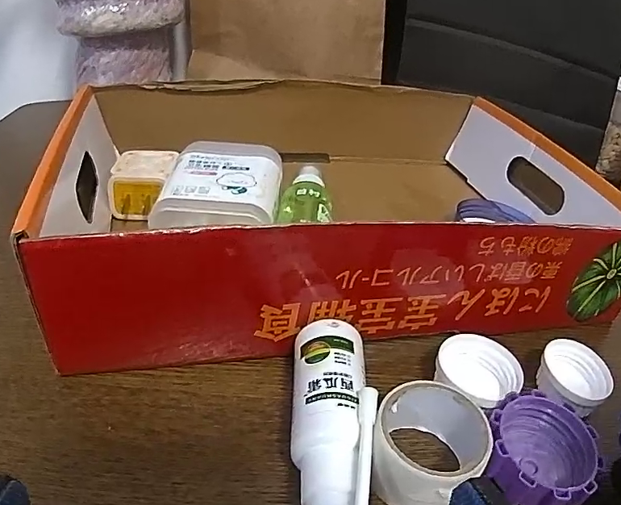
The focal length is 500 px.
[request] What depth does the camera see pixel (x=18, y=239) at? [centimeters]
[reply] 15.0 cm
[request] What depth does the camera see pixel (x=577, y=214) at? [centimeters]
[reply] 30.2 cm
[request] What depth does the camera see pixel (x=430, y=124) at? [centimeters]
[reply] 41.9 cm
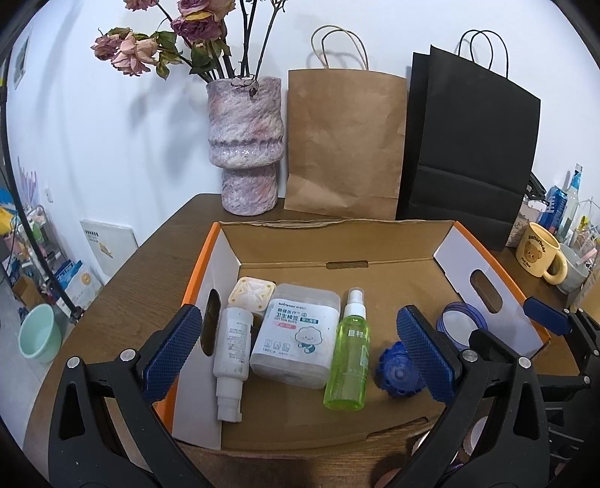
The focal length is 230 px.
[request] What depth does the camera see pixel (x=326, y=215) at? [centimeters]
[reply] 40.7 cm
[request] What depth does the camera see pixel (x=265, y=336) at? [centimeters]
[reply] 16.6 cm
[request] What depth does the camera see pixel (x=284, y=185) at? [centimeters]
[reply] 44.7 cm
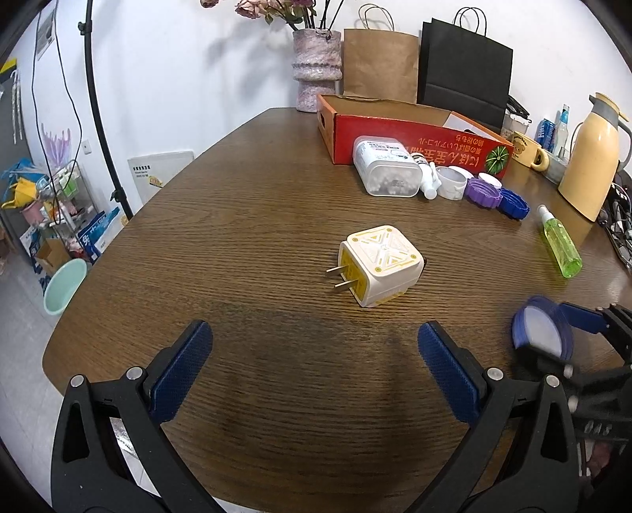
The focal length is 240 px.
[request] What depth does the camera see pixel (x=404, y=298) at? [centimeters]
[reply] 16.0 cm
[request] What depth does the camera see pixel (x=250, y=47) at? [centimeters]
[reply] 52.4 cm
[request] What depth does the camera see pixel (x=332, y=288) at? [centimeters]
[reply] 16.5 cm
